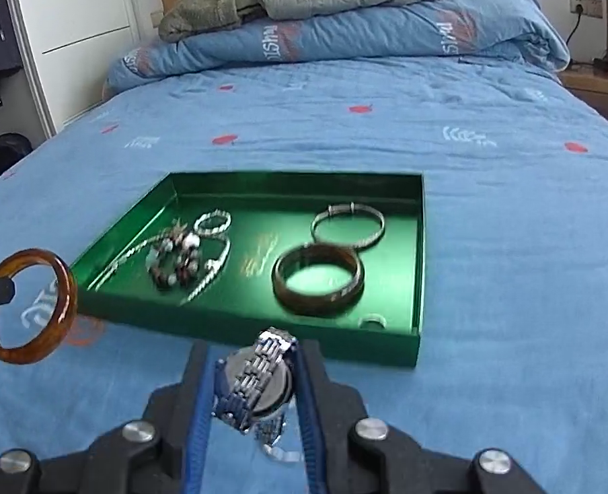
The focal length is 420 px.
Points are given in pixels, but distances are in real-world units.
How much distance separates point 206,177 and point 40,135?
1.36 m

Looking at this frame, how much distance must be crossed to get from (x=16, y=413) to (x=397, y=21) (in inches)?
50.28

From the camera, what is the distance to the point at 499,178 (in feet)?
1.52

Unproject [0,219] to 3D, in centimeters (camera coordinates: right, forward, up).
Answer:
(-49.8, 54.7, 4.6)

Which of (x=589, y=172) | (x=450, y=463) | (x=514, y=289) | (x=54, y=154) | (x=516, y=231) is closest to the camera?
(x=450, y=463)

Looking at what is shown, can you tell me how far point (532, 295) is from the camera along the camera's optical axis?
11.63 inches

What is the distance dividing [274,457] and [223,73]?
122.3 centimetres

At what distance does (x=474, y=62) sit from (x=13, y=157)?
1685 mm

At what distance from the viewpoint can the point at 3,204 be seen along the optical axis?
1.974ft

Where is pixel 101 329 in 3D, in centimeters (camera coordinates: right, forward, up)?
(-16.8, 31.1, -7.0)

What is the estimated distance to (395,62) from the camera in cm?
107.6

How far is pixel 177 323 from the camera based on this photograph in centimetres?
29.1

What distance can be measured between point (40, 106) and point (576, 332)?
5.648 ft

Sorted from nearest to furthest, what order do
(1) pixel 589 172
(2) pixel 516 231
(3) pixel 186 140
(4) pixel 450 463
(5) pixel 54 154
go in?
(4) pixel 450 463, (2) pixel 516 231, (1) pixel 589 172, (3) pixel 186 140, (5) pixel 54 154

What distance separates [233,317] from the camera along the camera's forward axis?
0.889 ft

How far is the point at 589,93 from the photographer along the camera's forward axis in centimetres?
113.9

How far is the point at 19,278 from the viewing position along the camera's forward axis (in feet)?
1.27

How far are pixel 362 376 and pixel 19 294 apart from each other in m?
0.36

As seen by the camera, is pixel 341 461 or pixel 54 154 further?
pixel 54 154

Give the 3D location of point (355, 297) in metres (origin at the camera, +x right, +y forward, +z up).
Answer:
(0.040, 0.319, -0.039)

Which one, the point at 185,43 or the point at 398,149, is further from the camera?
the point at 185,43

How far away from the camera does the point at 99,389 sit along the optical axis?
262 millimetres
